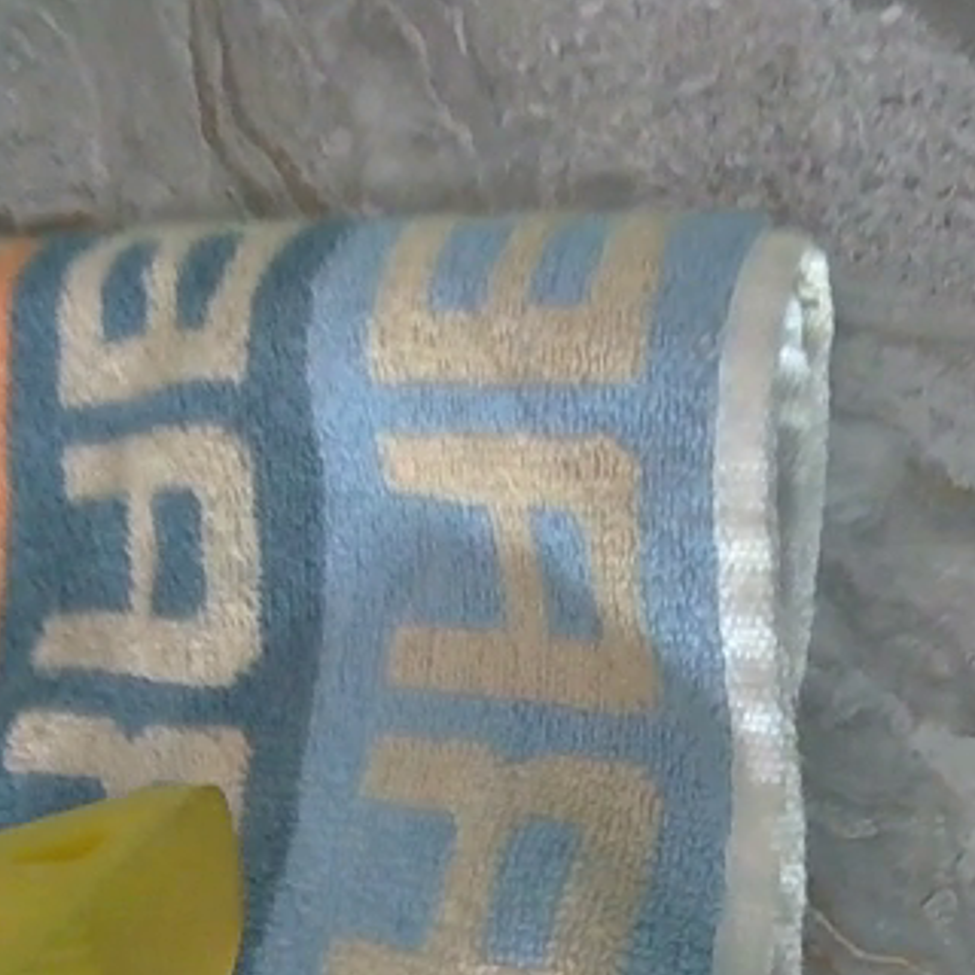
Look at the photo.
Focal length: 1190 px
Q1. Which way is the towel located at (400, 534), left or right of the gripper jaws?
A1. Left

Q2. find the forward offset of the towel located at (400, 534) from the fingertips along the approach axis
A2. About 0.065 m

